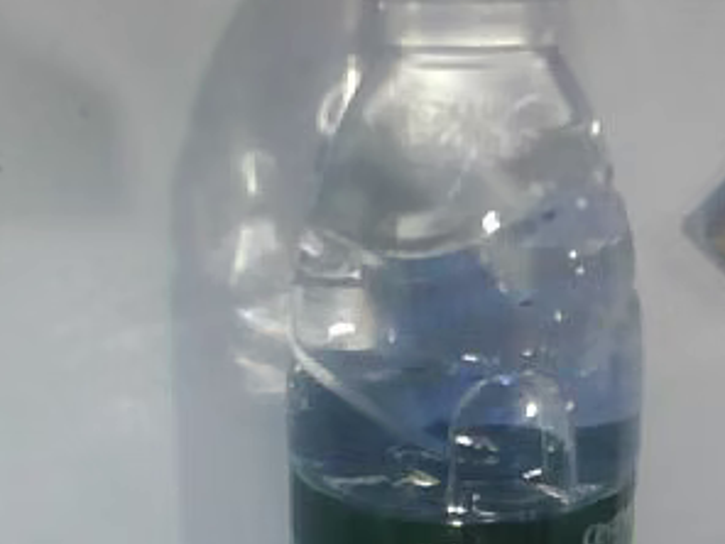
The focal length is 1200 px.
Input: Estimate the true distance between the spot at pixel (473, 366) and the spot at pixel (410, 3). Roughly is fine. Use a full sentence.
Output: Taking depth into account, the spot at pixel (473, 366) and the spot at pixel (410, 3) are 0.05 m apart.
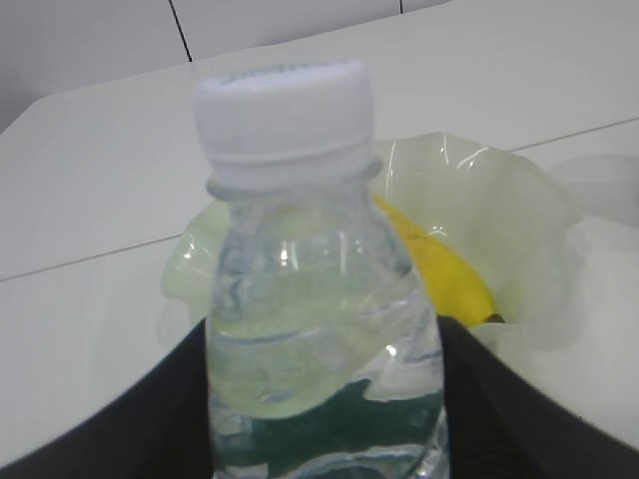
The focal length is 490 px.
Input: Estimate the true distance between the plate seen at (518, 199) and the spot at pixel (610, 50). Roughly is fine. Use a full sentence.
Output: Taking depth into account, the plate seen at (518, 199) and the spot at pixel (610, 50) are 0.37 m apart.
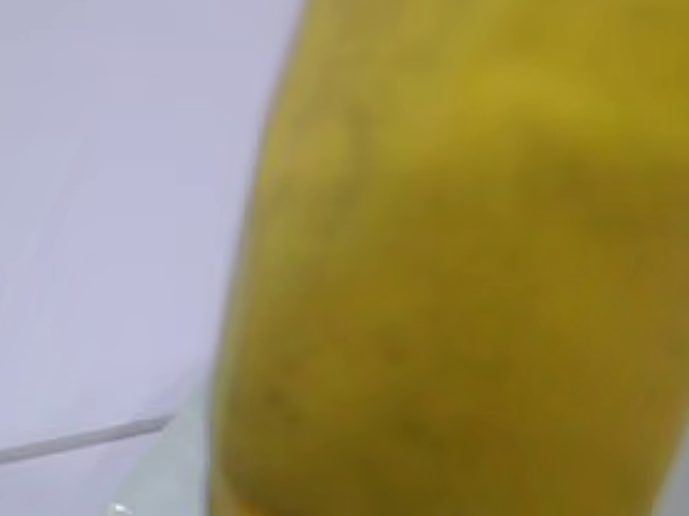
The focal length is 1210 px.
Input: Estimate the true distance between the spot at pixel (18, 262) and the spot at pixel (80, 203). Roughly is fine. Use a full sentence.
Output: Taking depth into account, the spot at pixel (18, 262) and the spot at pixel (80, 203) are 0.04 m apart.
